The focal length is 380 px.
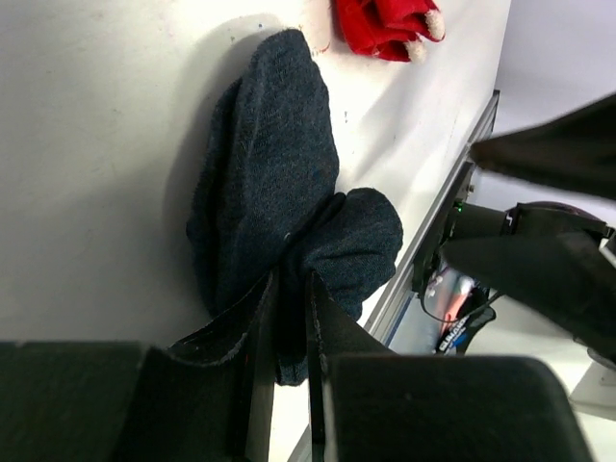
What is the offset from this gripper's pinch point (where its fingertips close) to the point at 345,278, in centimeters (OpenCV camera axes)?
(2.1, 0.0, 0.2)

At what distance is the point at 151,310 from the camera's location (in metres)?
0.107

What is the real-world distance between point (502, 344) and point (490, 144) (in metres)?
0.802

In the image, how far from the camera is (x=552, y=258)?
17.4 centimetres

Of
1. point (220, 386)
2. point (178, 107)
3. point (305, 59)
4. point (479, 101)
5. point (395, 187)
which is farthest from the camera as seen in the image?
point (479, 101)

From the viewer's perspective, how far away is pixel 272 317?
0.095m

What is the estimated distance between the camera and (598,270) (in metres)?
0.168

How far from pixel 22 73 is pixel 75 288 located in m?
0.046

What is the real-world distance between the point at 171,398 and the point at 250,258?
0.308 feet

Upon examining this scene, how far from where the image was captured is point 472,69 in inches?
15.37

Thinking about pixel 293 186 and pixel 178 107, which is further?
pixel 293 186

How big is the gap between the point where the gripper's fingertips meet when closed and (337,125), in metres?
0.073

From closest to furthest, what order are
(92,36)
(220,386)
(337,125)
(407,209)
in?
1. (220,386)
2. (92,36)
3. (337,125)
4. (407,209)

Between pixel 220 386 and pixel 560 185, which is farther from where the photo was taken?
pixel 560 185

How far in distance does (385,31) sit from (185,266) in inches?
4.68

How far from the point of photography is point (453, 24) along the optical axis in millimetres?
286

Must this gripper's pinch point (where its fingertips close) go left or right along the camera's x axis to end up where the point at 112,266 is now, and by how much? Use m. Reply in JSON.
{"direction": "left", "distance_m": 0.042}

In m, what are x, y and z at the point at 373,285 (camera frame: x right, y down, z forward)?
(0.029, 0.022, 0.161)

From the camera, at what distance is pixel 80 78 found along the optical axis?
74 mm

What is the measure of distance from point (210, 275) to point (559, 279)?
150 mm

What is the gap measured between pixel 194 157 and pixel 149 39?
0.031 meters

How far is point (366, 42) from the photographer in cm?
14.2

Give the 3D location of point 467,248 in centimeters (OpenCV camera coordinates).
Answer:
(7.7, 0.7, 17.9)

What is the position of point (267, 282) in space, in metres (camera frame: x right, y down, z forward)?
(-0.013, 0.016, 0.125)

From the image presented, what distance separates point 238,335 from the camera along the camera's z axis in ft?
0.270

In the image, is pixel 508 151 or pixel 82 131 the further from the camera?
pixel 508 151

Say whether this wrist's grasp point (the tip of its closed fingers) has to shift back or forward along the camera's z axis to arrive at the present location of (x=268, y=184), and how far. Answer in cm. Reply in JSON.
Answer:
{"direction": "back", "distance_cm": 2.8}
